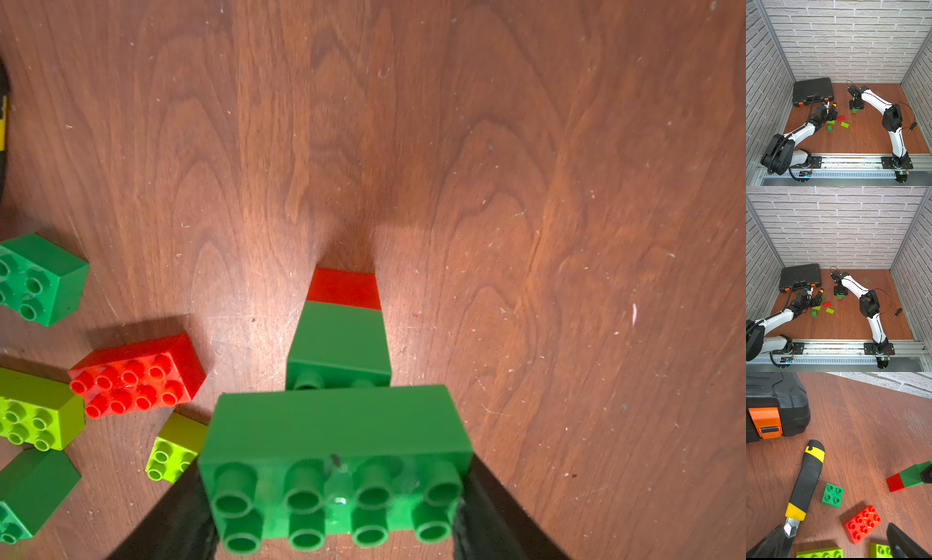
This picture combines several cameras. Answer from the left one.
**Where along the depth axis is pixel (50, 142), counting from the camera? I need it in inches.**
I'd estimate 5.1 in.

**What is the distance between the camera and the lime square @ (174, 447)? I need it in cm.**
The depth is 17.7 cm.

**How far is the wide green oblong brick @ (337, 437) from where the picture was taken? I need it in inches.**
Somewhere near 2.9 in.

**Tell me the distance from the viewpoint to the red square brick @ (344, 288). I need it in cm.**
It's about 14.5 cm away.

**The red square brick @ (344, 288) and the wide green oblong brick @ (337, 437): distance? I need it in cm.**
Approximately 7.9 cm.

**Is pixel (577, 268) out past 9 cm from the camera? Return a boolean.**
True

